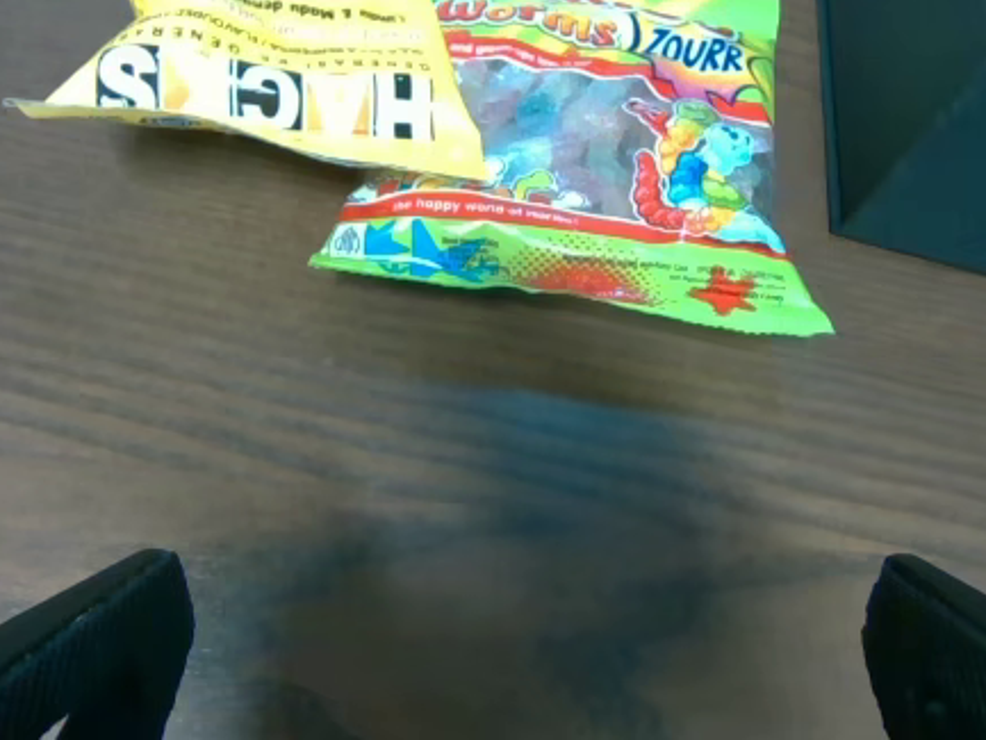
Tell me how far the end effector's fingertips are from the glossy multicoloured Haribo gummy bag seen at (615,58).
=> ~20.5 cm
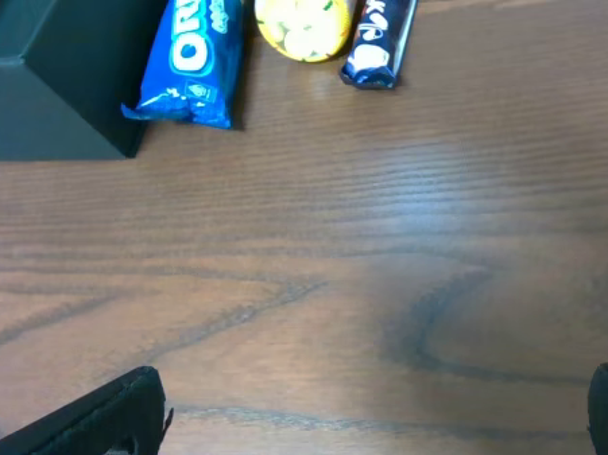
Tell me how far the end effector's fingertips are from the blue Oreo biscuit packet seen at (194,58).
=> ~23.3 cm
